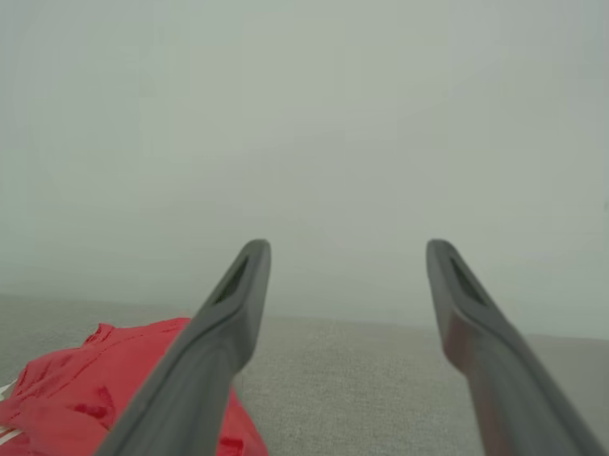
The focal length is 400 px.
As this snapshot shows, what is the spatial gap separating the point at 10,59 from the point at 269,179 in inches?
18.01

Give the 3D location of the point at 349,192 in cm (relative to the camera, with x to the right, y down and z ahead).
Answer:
(6.9, -5.3, 59.8)

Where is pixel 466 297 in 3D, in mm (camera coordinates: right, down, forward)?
(36, 16, 84)

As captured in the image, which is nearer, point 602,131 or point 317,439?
point 317,439

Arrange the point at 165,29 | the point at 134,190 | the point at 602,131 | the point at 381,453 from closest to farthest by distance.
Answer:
the point at 381,453 → the point at 602,131 → the point at 165,29 → the point at 134,190

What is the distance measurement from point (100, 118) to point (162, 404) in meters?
0.687

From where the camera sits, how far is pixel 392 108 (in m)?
0.547

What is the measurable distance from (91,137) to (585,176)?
2.478 feet

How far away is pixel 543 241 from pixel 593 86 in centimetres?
22.2

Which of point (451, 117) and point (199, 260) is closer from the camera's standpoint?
point (451, 117)

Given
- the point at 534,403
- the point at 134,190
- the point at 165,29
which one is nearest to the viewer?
the point at 534,403

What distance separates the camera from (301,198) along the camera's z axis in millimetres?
618

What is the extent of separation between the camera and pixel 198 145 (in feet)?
2.063

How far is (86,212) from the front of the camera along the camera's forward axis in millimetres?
711

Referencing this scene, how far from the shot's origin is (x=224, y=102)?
59.9cm

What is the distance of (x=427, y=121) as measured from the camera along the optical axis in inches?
21.35

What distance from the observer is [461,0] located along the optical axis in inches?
19.17

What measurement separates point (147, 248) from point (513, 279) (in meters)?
0.608

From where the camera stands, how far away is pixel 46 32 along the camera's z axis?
62.8cm

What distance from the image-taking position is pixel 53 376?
0.328 meters

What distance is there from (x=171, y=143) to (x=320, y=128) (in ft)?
0.783

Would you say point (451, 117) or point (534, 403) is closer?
point (534, 403)

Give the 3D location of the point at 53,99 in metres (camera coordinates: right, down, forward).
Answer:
(-0.399, -0.206, 0.659)
